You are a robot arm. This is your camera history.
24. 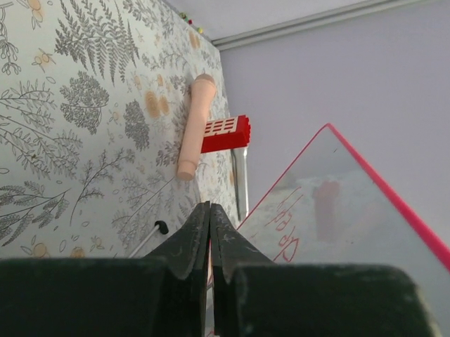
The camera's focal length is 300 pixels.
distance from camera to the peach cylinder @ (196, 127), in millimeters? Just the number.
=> 507
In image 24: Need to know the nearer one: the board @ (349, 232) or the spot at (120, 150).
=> board @ (349, 232)
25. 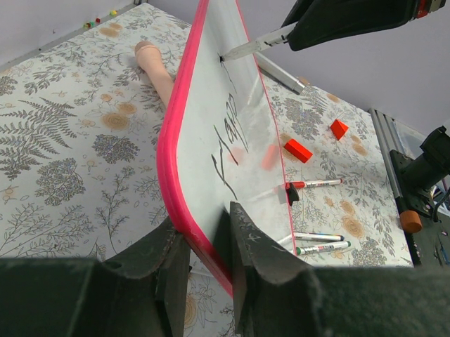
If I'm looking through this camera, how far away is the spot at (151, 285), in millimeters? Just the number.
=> 60
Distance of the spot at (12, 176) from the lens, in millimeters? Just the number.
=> 328
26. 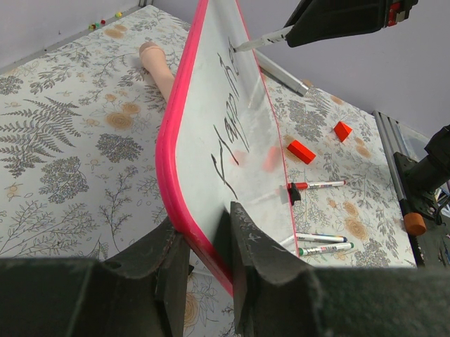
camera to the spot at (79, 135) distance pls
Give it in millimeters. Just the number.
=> 406
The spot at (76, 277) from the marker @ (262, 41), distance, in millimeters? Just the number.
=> 300
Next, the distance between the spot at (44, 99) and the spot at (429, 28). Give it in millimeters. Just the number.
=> 861
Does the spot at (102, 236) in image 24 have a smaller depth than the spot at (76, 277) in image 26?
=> no
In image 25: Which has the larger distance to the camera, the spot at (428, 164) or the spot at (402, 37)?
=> spot at (402, 37)
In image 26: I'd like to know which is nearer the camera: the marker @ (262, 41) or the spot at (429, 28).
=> marker @ (262, 41)
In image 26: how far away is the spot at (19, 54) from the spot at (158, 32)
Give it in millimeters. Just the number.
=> 333
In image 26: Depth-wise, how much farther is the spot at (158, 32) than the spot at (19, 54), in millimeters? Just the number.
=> 245
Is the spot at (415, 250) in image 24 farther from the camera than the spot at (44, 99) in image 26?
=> no
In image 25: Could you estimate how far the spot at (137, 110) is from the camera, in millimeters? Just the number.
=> 491
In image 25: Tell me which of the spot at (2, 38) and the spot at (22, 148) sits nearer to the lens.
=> spot at (22, 148)
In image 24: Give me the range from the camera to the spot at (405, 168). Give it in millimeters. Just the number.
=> 846
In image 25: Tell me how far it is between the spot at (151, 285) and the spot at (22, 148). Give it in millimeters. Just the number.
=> 380
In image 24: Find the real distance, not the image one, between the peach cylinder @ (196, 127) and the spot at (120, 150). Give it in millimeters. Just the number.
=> 201
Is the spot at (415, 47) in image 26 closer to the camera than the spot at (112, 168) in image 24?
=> no
